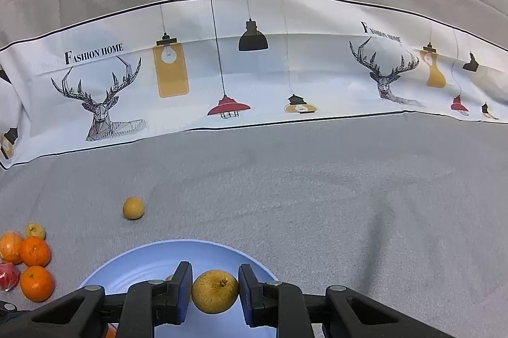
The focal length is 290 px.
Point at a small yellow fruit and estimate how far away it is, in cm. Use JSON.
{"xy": [33, 230], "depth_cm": 30.6}
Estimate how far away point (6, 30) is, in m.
0.430
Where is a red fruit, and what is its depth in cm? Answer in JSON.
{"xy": [5, 273], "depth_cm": 25.5}
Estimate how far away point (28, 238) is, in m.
0.283
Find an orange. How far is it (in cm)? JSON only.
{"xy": [35, 280], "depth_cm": 24.6}
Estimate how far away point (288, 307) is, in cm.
8.3
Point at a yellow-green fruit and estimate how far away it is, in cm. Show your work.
Pixel: (215, 287)
Edge pixels: (215, 269), (215, 313)
Apparent size = 313 - 269 = 44 px
True size ~ 2.1 cm
Distance from the camera = focal length * true size / apparent size = 290 * 2.1 / 44 = 13.8 cm
